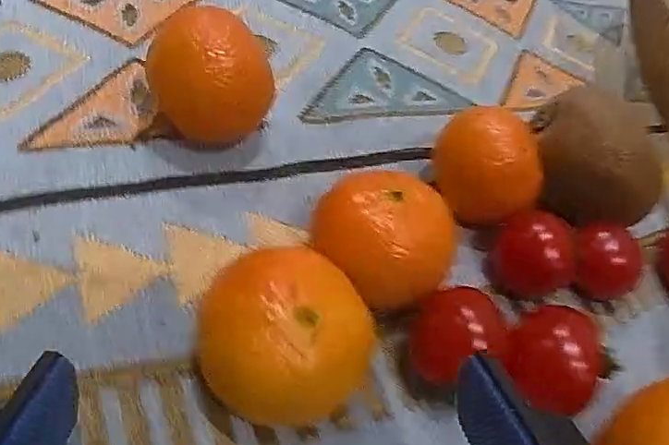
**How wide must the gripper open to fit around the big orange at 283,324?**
0.042 m

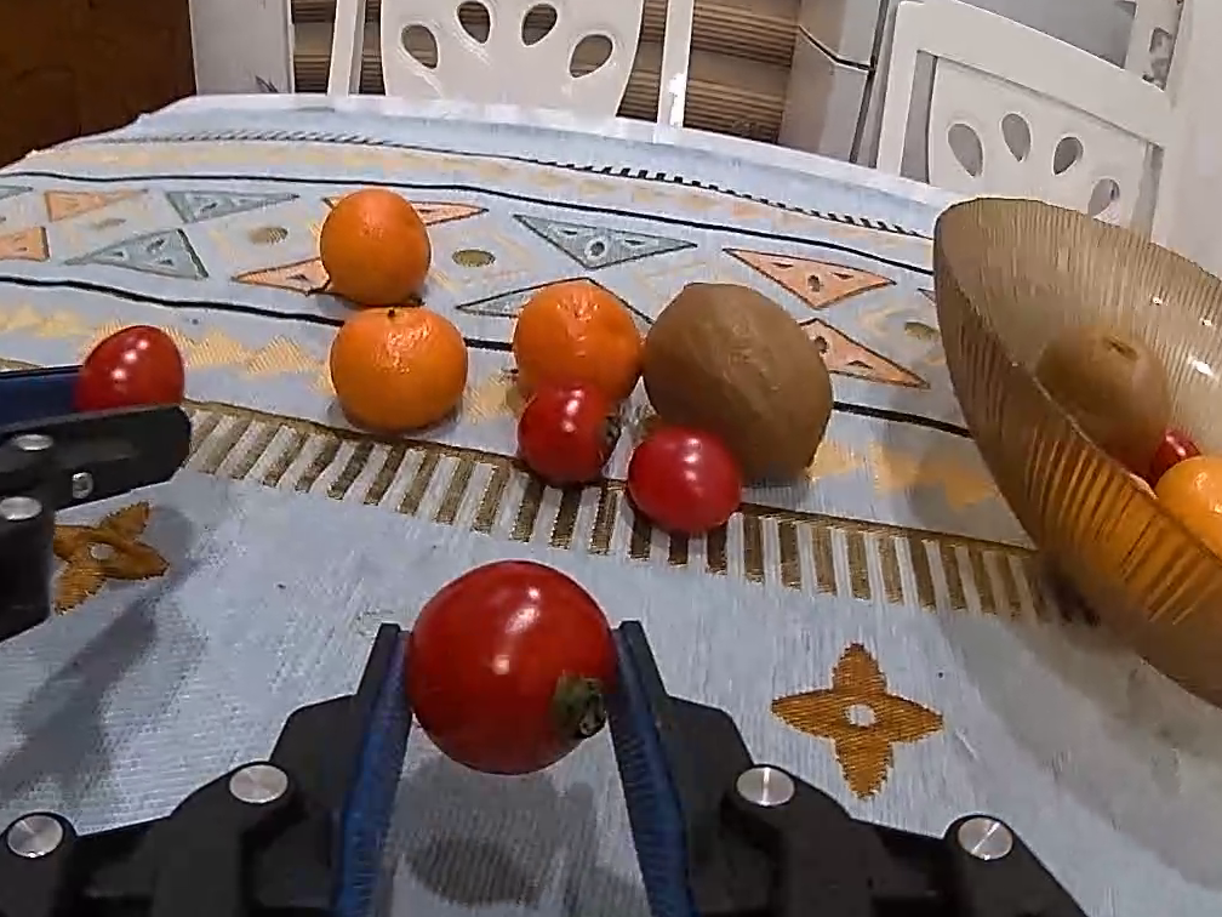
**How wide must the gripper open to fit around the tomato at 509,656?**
0.032 m

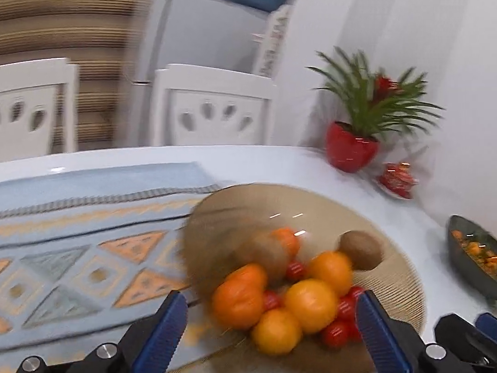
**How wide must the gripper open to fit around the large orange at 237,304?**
0.045 m

